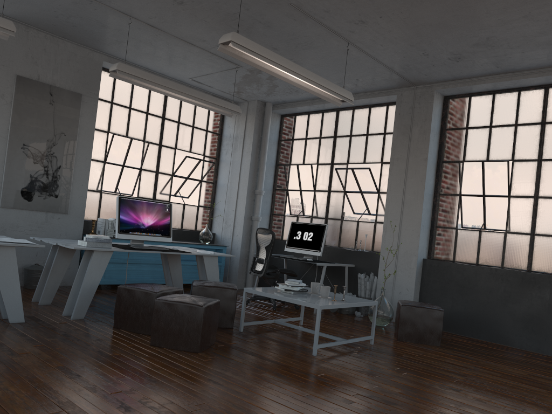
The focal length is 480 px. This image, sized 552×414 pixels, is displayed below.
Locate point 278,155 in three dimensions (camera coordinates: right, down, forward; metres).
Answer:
(0.04, -1.17, 8.65)

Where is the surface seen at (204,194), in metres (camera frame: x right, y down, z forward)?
(-1.28, -0.46, 8.59)

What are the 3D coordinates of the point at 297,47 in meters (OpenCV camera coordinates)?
(0.26, -2.06, 5.71)

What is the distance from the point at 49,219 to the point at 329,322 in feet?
12.7

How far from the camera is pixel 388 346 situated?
4928mm

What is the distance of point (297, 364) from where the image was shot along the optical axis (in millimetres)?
3859

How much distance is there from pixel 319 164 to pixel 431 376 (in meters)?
4.67

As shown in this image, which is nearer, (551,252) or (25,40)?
(551,252)

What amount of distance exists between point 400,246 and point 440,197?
86 centimetres

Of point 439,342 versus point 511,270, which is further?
point 511,270

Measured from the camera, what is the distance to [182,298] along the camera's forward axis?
403 cm

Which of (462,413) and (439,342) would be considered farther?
(439,342)

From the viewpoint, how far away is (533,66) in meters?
5.49

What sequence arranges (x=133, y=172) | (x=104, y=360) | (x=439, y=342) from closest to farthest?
(x=104, y=360), (x=439, y=342), (x=133, y=172)

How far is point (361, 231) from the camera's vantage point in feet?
24.1

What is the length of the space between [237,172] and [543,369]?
5471mm

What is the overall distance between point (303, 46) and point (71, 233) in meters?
3.94

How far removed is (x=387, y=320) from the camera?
592cm

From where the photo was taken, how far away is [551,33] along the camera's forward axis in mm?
4664

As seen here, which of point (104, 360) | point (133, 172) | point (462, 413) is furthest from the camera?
point (133, 172)

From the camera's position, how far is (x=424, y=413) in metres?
3.04

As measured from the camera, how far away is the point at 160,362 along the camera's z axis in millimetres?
3506

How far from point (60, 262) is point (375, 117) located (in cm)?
490
